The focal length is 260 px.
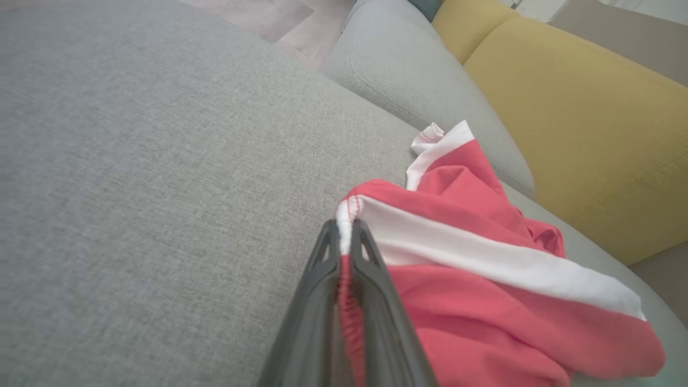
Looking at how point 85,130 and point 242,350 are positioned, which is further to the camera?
point 85,130

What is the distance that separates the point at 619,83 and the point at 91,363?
97.8 centimetres

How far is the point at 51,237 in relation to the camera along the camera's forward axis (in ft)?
0.295

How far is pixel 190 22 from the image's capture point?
24.4 centimetres

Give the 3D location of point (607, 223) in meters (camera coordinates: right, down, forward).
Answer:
(0.582, 0.041, 0.556)

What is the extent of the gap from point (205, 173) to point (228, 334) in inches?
3.15

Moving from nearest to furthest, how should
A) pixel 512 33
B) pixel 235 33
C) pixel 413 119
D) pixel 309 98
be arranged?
pixel 309 98 → pixel 235 33 → pixel 413 119 → pixel 512 33

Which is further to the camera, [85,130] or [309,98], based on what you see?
[309,98]

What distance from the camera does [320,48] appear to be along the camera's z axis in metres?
1.456

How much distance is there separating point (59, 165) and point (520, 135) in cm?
97.9

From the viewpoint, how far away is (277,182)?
0.153 m

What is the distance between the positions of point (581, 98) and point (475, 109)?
313 mm

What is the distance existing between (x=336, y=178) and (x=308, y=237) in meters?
0.056

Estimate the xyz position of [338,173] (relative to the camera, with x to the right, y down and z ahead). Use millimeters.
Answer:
(-4, -22, 184)

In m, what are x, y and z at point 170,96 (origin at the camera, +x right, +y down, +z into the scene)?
(-0.108, -0.068, 0.160)

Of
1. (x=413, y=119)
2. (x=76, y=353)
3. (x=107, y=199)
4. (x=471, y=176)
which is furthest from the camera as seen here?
(x=413, y=119)

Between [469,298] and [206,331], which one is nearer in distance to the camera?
[206,331]

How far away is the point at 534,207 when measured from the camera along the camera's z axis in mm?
364

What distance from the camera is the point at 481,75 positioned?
3.764 feet

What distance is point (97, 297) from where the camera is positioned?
8.6 centimetres

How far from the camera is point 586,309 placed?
0.136 meters

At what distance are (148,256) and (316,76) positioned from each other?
0.259 meters

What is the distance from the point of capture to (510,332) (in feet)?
0.384
